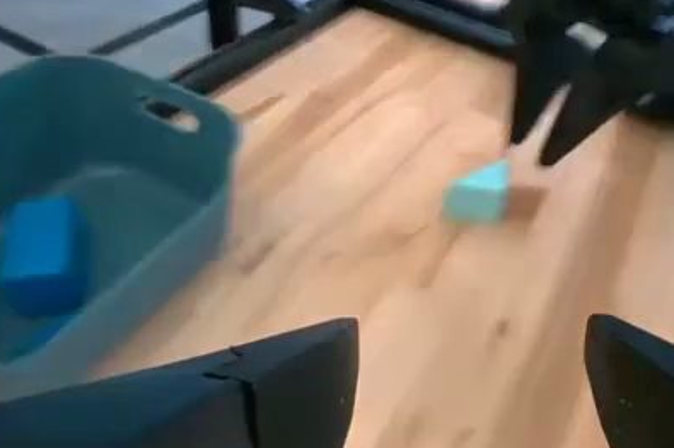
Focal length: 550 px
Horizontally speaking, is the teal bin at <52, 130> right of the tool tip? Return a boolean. false
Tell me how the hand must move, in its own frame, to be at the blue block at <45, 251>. left: 20.9 centimetres; down: 4.6 centimetres; forward: 17.4 centimetres
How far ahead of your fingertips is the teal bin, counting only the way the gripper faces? 25.0 centimetres
